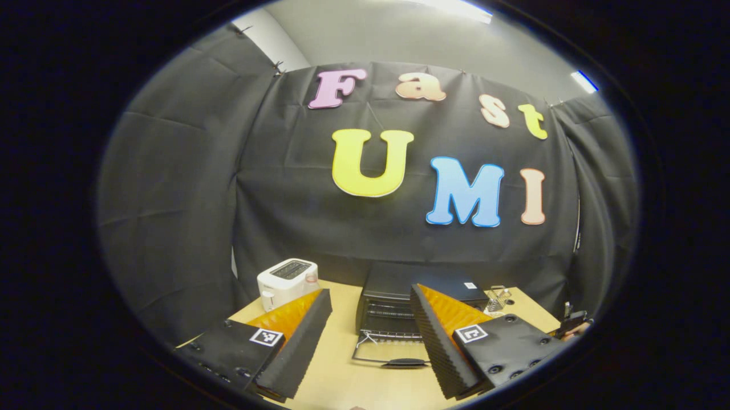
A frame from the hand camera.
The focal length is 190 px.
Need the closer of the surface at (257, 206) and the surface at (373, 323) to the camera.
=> It's the surface at (373, 323).
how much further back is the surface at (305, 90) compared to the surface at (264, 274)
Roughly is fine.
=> 13 in farther.
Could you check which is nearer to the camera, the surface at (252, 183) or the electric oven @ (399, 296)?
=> The electric oven @ (399, 296).
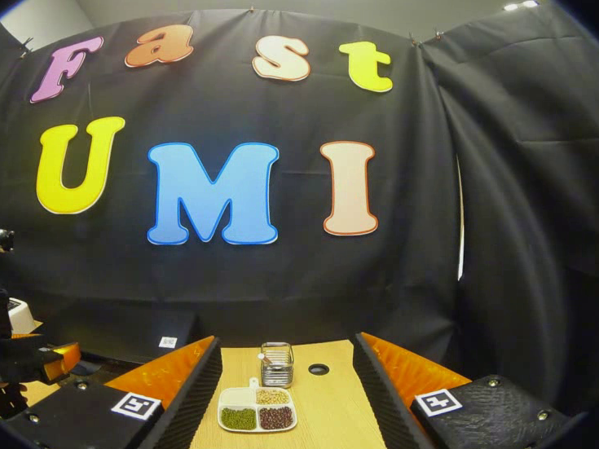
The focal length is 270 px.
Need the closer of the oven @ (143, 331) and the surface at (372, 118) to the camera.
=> It's the oven @ (143, 331).
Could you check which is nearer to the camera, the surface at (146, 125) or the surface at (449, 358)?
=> The surface at (146, 125).
